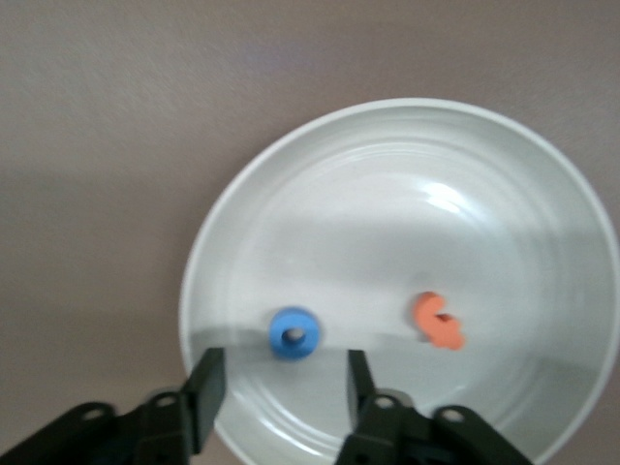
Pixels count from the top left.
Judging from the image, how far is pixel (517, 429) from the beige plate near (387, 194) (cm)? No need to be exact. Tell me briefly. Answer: Straight line: 14 cm.
